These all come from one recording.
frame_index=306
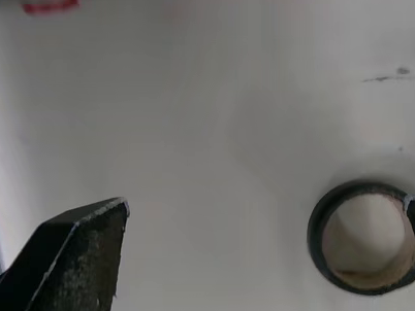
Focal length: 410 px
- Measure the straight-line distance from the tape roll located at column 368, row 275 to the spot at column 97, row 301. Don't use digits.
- Eleven centimetres
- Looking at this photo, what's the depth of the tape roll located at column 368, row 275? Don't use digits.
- Fifteen centimetres
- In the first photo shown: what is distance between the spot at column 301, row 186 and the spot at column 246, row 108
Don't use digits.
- Four centimetres
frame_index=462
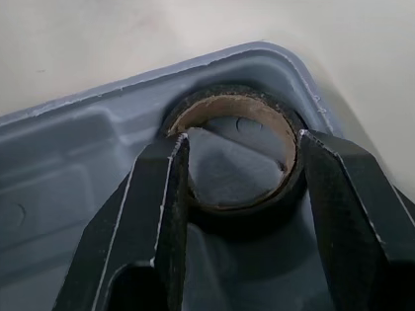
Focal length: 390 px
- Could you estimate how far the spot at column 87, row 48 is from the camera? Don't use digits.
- Thirteen centimetres
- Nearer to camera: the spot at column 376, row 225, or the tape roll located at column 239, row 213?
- The spot at column 376, row 225
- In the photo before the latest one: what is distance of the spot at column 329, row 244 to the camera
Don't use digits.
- Fifteen centimetres
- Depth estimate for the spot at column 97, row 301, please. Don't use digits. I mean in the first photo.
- Eight centimetres
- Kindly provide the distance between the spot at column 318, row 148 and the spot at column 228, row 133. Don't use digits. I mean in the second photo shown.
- Three centimetres
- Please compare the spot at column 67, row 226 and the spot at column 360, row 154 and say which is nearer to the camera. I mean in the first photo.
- The spot at column 67, row 226
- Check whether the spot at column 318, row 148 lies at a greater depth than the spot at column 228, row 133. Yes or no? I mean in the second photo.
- No
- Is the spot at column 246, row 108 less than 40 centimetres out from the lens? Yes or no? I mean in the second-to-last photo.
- Yes
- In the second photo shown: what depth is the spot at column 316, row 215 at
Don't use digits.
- Nine centimetres
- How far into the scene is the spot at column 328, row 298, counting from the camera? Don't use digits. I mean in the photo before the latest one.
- Fifteen centimetres
